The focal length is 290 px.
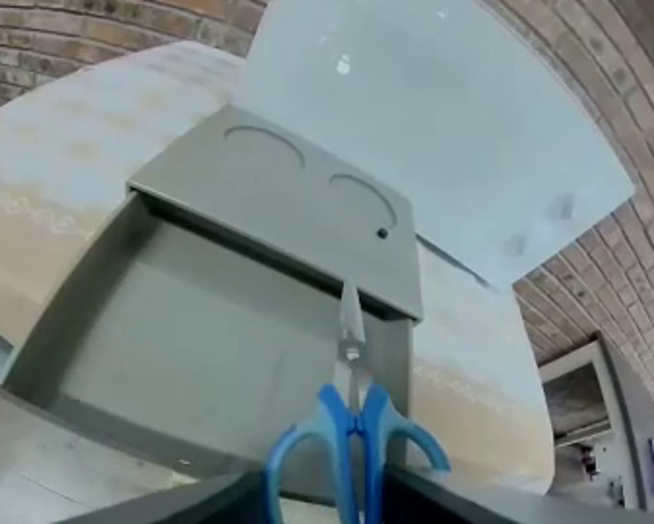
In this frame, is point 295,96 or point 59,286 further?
point 295,96

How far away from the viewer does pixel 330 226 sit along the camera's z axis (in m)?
0.247

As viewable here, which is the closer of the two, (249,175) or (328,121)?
(249,175)

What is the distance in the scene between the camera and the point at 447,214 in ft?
1.211

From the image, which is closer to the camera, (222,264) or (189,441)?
(189,441)

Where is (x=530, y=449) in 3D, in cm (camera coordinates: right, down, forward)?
(26.0, 21.7, 27.3)

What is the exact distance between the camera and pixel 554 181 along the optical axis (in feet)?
1.021

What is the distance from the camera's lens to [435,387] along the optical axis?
0.257 m

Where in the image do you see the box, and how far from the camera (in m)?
[177,334], 0.171 m

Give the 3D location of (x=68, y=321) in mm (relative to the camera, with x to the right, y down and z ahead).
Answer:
(-150, 27, 135)

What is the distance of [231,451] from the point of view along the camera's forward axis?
5.57 inches

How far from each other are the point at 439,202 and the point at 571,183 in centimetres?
16.7

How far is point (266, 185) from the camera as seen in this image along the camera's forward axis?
0.796ft

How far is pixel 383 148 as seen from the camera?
13.03 inches

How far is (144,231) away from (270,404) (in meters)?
0.159

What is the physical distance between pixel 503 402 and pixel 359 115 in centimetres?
36.7

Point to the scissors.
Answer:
(346, 455)

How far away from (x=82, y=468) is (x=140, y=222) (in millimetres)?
170

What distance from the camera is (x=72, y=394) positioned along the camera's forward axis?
11.8 cm
